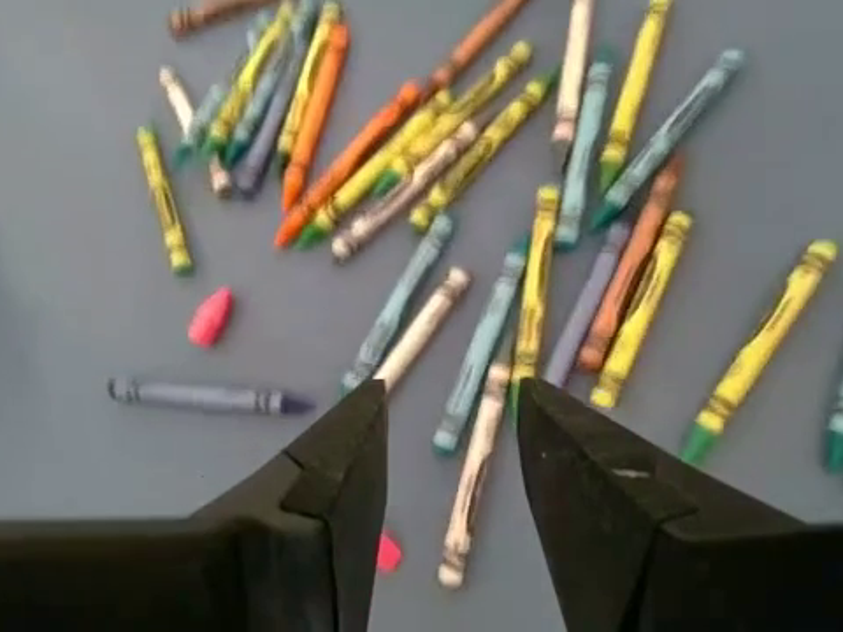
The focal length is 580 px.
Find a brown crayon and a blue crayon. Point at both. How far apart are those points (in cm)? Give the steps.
Brown crayon: at (643, 234), depth ≈ 21.0 cm
Blue crayon: at (573, 199), depth ≈ 21.8 cm
Gap in the image plane ≈ 2.7 cm
Depth gap = 21.8 - 21.0 = 0.8 cm
Distance = sqrt(gap in the image plane^2 + depth gap^2) = sqrt(2.7^2 + 0.8^2) = 2.8 cm
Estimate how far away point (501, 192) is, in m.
0.234
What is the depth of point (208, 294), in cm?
25.4
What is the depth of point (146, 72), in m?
0.296
